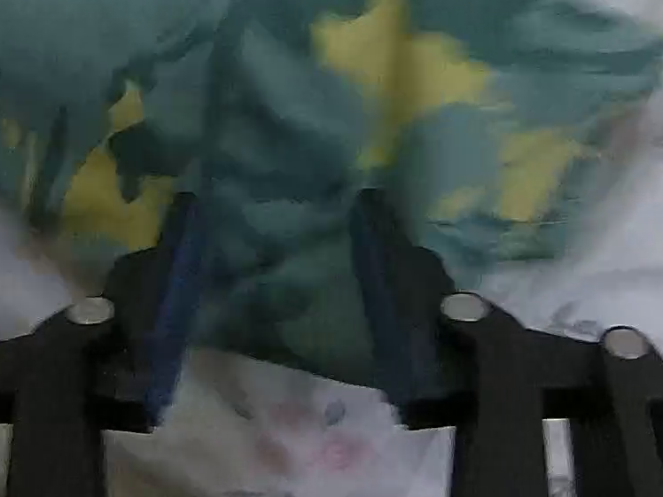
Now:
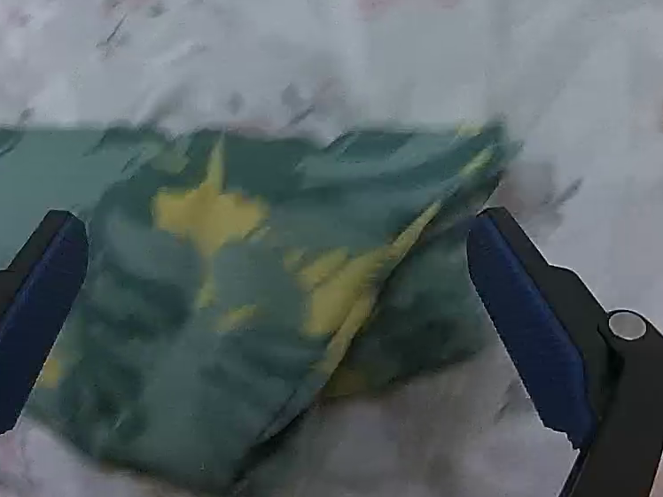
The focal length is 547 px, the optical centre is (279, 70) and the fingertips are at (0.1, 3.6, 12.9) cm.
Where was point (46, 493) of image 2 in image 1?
out of view
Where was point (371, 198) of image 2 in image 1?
[578, 77]
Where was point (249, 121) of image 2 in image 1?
out of view
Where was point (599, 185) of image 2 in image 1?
out of view
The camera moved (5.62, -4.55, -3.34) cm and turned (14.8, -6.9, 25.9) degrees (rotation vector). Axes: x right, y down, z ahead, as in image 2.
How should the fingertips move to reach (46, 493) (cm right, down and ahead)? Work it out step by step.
In image 1: out of view, so can't triangulate
Depth by eye ≈ 20.8 cm
Right of the camera ≈ -12.5 cm
Down from the camera ≈ 22.8 cm
Offset = (right, down, depth) - fingertips = (-12.5, 22.8, 20.8) - (0.1, 3.6, 12.9) = (-12.6, 19.2, 7.9) cm
Between the fingers? no
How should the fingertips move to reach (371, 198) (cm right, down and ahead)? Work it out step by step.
In image 1: (578, 77)
Lens distortion: significant, but it mostly cancels in the depth
Corrected for the turn = (578, 77) rotated by (-14.8, 6.9, -25.9) degrees = (672, 62)
Disparity in x = 672 - 371 = 301 px
Pixels from centre = 672 - 279 = 393 px
Depth = (focal length × move right - pixels from centre × move ahead) / disparity = (547 × 5.62 - 393 × (-3.34)) / 301 = (3074.14 - (-1312.62)) / 301 = 4386.76 / 301 = 14.6 cm
Right of the camera = (x - centre x) × depth / focal length = (371 - 279) × 14.6 / 547 = 2.5 cm
Down from the camera = (y - centre y) × depth / focal length = (198 - 70) × 14.6 / 547 = 3.4 cm
Offset = (right, down, depth) - fingertips = (2.5, 3.4, 14.6) - (0.1, 3.6, 12.9) = (2.4, -0.2, 1.7) cm
Between the fingers? no
